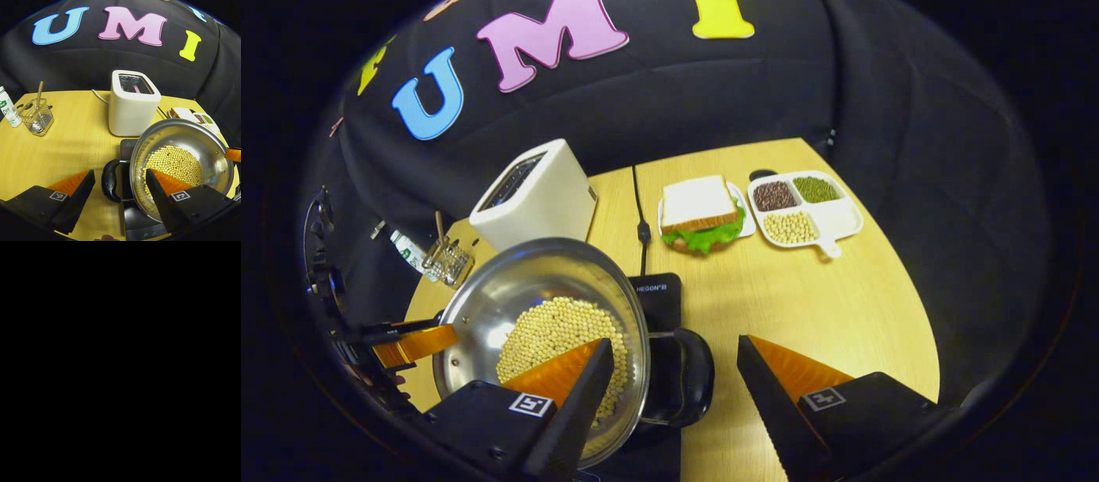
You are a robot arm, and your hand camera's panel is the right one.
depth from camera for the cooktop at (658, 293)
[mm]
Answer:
265 mm
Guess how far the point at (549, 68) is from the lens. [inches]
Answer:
16.2 in
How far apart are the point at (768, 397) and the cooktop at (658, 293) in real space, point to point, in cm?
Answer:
19.0 cm
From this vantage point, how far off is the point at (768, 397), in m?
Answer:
0.083 m
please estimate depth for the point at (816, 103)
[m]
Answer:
0.570 m
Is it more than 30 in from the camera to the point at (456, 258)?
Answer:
no
